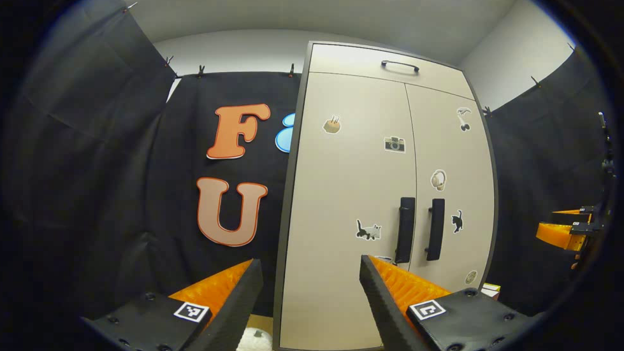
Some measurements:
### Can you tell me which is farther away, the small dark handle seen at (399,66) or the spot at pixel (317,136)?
The small dark handle seen at (399,66), by depth.

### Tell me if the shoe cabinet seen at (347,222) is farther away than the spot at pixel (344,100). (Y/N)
N

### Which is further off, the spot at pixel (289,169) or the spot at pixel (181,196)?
The more distant is the spot at pixel (181,196).

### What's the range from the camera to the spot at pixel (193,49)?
The spot at pixel (193,49) sits about 178 cm away.

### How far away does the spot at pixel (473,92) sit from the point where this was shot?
Somewhere near 46 cm.

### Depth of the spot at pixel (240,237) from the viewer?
Around 75 cm.

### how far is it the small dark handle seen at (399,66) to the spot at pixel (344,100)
I get 25 cm.

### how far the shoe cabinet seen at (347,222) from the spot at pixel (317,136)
Around 21 cm.

